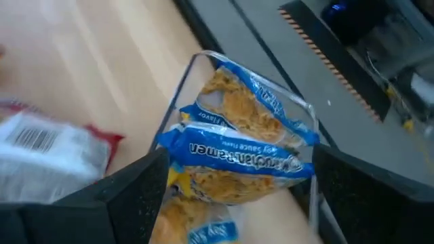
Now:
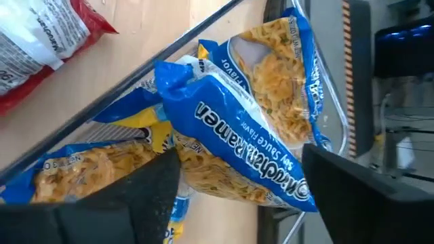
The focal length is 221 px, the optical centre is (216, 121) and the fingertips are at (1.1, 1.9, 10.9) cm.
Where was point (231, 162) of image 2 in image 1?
[230, 168]
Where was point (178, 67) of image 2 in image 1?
[170, 133]
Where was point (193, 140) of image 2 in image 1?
[200, 167]
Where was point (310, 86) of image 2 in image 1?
[261, 96]
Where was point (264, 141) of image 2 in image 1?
[244, 146]
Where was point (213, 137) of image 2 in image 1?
[209, 158]
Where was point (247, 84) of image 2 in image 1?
[224, 118]
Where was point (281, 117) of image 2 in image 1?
[258, 126]
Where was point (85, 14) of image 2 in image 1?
[103, 137]
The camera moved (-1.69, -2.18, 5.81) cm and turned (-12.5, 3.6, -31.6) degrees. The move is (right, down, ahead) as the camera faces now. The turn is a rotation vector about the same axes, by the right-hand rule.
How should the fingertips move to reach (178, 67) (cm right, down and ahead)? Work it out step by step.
Same point in image 1: (170, 133)
Lens distortion: small, but the shift is too small to rely on once the turn is undone
Depth by eye: about 9.3 cm
Right of the camera = (x - centre x) * depth / focal length = (178 - 216) * 9.3 / 221 = -1.6 cm
Down from the camera = (y - centre y) * depth / focal length = (67 - 121) * 9.3 / 221 = -2.3 cm
From the fingertips = (right, down, depth) - fingertips = (-1.6, -2.3, 9.3) - (1.1, 1.9, 10.9) = (-2.7, -4.2, -1.6) cm
Between the fingers? no
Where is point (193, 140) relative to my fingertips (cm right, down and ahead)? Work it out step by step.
Same point in image 1: (200, 167)
Lens distortion: small
Without the rotation = (200, 167) rotated by (12.5, -3.6, 31.6) degrees = (178, 102)
Disparity in y = 102 - 140 = -38 px
Pixels from centre = 102 - 121 = -19 px
Depth = (focal length * move down - pixels from centre * move ahead) / disparity = (221 * (-2.18) - (-19) * 5.81) / (-38) = (-481.78 - (-110.39)) / (-38) = -371.39 / (-38) = 9.8 cm
Right of the camera = (x - centre x) * depth / focal length = (193 - 216) * 9.8 / 221 = -1.0 cm
Down from the camera = (y - centre y) * depth / focal length = (140 - 121) * 9.8 / 221 = 0.8 cm
From the fingertips = (right, down, depth) - fingertips = (-1.0, 0.8, 9.8) - (1.1, 1.9, 10.9) = (-2.1, -1.1, -1.1) cm
Between the fingers? maybe
